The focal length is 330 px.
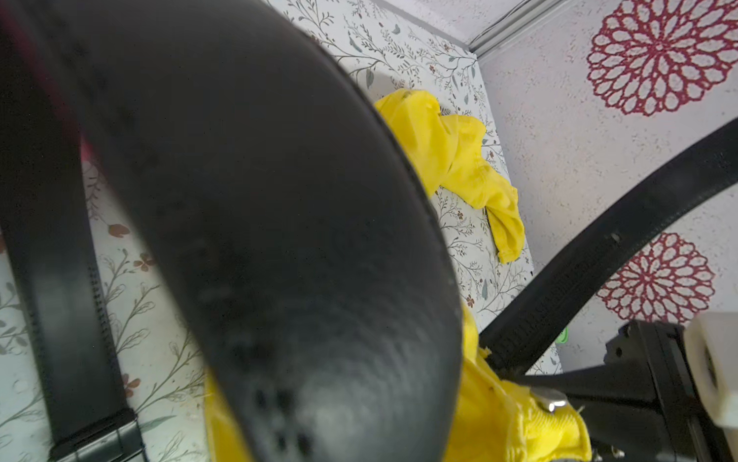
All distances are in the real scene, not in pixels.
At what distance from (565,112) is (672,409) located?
0.64m

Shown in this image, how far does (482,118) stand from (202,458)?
61.7 cm

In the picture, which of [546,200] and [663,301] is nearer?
[663,301]

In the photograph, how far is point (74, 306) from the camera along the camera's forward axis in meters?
0.19

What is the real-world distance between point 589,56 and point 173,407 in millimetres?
806

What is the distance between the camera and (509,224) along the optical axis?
1.821 ft

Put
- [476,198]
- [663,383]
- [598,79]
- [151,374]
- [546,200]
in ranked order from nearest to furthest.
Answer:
[663,383] → [151,374] → [476,198] → [598,79] → [546,200]

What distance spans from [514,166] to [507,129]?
83 millimetres

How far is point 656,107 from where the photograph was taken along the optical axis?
1.859ft

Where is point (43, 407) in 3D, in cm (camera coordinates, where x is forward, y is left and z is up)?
(18.6, 18.2, -9.2)

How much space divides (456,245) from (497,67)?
49.5 cm

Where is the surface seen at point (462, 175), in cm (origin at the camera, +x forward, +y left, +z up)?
(48.4, -13.6, 7.7)

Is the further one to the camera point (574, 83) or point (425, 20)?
point (574, 83)

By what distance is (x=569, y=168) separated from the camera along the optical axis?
67.4 centimetres

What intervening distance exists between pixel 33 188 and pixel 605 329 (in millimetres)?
843

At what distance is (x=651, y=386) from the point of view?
0.18m

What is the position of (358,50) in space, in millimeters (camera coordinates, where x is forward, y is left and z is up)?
(431, 14, 223)

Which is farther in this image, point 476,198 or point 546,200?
point 546,200

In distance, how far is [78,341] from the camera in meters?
0.19

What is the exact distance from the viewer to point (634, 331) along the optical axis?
20.1 cm

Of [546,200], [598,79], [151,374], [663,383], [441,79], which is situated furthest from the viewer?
[546,200]

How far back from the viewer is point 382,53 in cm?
46.1

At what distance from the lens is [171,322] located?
23.4cm
